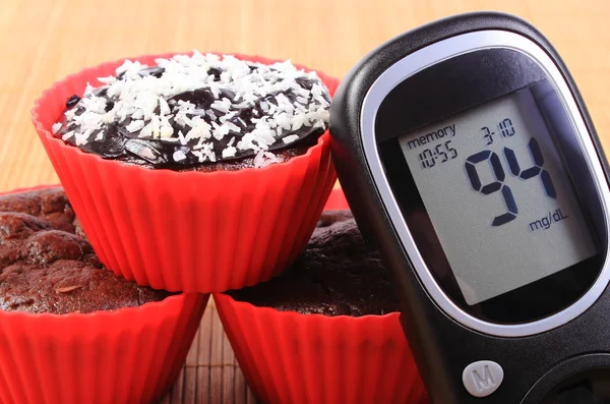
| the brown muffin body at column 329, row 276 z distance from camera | 13 inches |
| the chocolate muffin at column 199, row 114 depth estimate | 12 inches |
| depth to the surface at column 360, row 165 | 11 inches |
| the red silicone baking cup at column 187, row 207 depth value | 12 inches |
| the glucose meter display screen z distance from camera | 11 inches |
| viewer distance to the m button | 11 inches |
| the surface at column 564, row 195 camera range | 12 inches |
